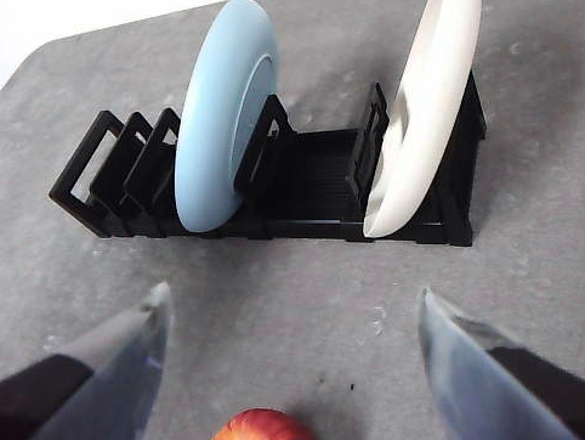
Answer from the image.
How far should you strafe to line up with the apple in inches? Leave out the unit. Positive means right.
-0.9
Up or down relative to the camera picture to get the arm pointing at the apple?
down
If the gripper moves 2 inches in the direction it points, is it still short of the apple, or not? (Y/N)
Y.
